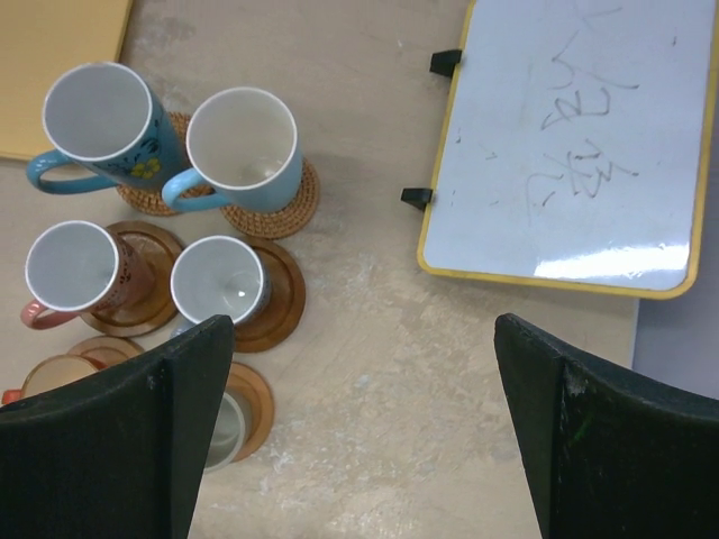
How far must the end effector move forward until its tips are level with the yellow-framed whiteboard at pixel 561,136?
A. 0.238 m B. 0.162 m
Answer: A
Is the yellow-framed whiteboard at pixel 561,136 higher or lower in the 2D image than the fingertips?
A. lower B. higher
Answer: B
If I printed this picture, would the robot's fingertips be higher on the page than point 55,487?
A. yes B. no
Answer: A
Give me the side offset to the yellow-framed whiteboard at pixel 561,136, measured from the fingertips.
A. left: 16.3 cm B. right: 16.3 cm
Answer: B
